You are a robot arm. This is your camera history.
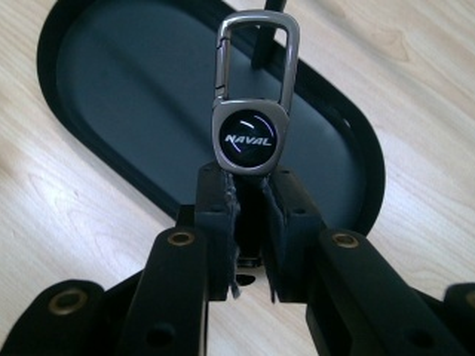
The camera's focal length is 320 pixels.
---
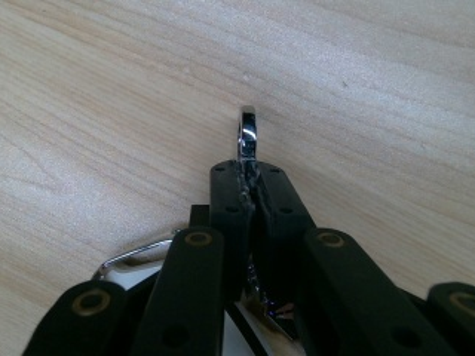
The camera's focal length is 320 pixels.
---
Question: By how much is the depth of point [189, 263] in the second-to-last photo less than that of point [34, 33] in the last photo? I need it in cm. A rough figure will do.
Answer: 4

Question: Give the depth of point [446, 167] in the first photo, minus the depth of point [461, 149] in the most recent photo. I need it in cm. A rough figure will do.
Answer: 17

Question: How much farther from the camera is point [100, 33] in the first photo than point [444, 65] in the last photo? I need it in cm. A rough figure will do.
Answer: 16

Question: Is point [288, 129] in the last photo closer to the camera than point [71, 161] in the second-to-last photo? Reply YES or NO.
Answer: YES.

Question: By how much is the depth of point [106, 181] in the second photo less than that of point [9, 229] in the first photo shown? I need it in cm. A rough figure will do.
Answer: 14

